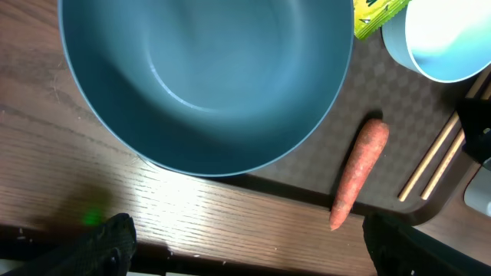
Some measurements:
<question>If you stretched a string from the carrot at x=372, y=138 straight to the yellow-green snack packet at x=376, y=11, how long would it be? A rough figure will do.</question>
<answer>12 cm</answer>
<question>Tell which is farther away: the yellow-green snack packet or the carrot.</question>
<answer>the carrot</answer>
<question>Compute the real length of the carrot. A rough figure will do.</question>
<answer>13 cm</answer>
